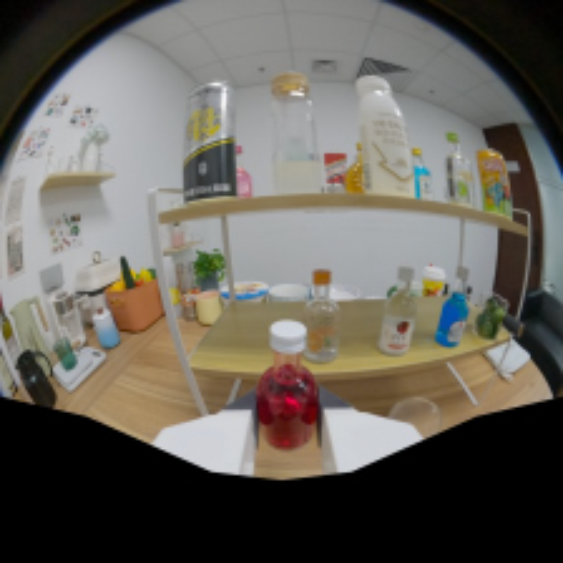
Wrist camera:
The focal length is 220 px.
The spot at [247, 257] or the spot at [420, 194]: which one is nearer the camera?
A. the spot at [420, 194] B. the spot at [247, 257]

A. the spot at [420, 194]

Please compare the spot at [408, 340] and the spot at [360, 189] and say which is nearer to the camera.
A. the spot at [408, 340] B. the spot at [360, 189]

A. the spot at [408, 340]

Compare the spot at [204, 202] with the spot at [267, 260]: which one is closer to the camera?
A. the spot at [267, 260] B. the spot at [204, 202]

B. the spot at [204, 202]

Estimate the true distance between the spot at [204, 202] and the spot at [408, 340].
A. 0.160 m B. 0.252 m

B. 0.252 m

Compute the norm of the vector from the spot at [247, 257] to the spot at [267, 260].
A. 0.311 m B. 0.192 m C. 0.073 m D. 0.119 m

B. 0.192 m

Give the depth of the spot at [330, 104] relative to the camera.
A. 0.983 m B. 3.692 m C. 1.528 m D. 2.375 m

C. 1.528 m

